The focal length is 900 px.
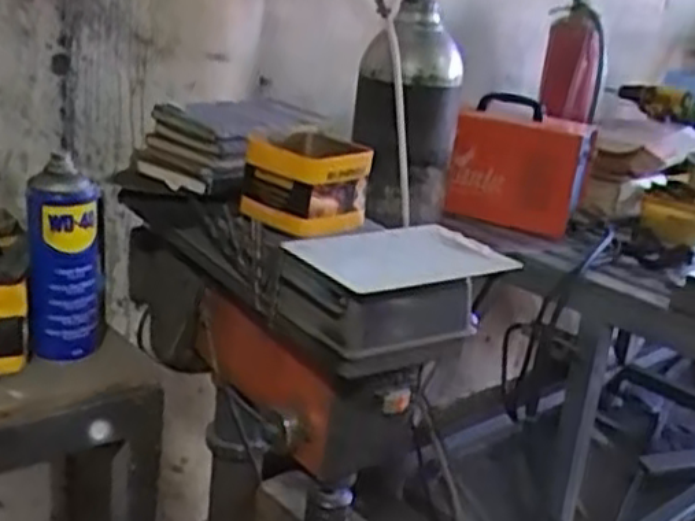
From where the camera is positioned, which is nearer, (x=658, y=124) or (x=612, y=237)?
(x=612, y=237)

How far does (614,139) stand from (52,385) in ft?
5.163

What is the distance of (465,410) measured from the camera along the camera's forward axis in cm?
284.2

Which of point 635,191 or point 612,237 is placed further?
point 635,191

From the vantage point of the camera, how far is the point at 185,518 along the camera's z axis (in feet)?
6.679

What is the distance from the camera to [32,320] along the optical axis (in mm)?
857

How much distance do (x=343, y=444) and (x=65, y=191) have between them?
0.475m

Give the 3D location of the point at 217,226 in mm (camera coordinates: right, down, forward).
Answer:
(-158, -41, 1087)

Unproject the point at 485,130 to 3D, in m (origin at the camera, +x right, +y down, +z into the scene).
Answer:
(0.312, -0.292, 2.035)

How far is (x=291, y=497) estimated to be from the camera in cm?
133.9

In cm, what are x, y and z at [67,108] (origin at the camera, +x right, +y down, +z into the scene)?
(-52.7, -28.6, 167.9)

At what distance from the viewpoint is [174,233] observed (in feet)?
3.938

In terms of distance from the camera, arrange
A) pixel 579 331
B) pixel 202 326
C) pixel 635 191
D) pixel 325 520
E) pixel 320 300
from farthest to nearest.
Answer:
pixel 635 191 → pixel 579 331 → pixel 202 326 → pixel 325 520 → pixel 320 300

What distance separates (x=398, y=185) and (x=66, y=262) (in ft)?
3.537

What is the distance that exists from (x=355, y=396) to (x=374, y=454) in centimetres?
13.8

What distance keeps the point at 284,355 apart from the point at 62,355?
0.297m

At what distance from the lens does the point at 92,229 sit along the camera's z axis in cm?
84.1

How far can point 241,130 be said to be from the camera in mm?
1072

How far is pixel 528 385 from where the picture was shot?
287.3cm

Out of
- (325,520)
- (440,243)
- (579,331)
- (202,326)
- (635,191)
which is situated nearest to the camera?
(440,243)

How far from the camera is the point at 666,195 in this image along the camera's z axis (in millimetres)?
2211

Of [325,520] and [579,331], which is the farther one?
[579,331]

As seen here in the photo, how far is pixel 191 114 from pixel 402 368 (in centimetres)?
42.8
